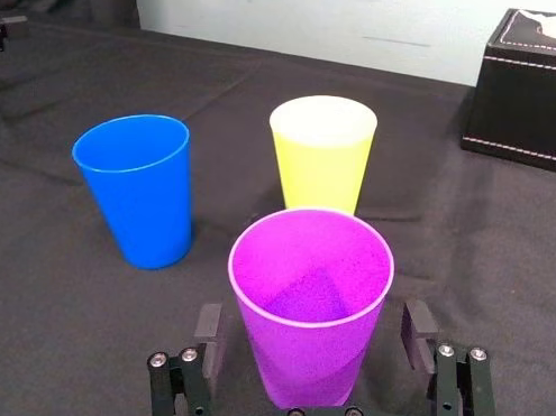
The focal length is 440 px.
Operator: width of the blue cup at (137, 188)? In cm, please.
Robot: 5.4 cm.
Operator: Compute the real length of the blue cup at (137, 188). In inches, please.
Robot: 3.7 in.
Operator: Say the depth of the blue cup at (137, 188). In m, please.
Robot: 0.233 m.
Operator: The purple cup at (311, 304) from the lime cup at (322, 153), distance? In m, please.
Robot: 0.080 m.
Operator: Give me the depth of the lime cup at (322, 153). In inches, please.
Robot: 9.6 in.
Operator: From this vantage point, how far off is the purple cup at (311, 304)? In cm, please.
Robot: 22.1 cm.
